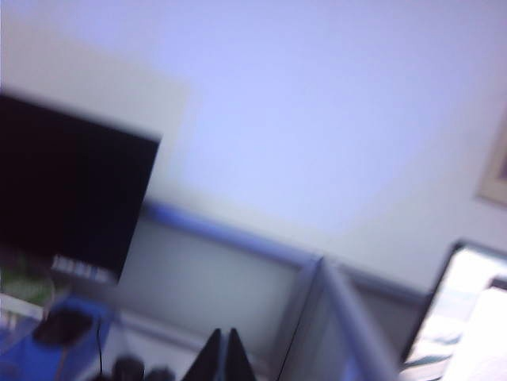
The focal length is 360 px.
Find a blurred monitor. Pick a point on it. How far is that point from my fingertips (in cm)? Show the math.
Where the fingertips would meet: pixel (224, 329), depth ~ 9.6 cm
Blurred monitor: pixel (72, 191), depth ~ 73.2 cm
Forward = object depth - fingertip depth = 73.2 - 9.6 = 63.6 cm
Right of the fingertips ~ -36.6 cm
Down from the fingertips ~ -3.3 cm
Distance = sqrt(forward**2 + right**2 + down**2) = sqrt(63.6**2 + (-36.6)**2 + (-3.3)**2) = 73.5 cm
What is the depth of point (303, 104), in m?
0.81
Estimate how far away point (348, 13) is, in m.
0.78
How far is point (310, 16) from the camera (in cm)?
78.3
